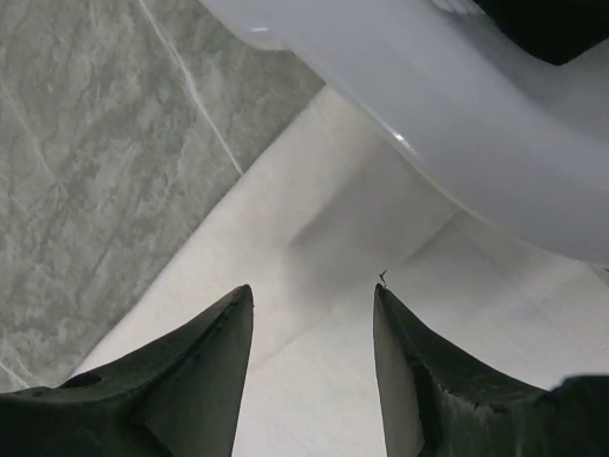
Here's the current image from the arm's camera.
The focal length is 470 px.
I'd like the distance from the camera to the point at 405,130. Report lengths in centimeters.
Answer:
5.4 centimeters.
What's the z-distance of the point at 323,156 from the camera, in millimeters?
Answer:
165 millimeters.
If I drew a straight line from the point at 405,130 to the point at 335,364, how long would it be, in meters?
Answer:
0.144 meters.
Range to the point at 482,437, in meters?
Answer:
0.046 meters.
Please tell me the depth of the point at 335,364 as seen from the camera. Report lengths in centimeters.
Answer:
18.2 centimeters.
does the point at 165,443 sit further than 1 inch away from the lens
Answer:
Yep.
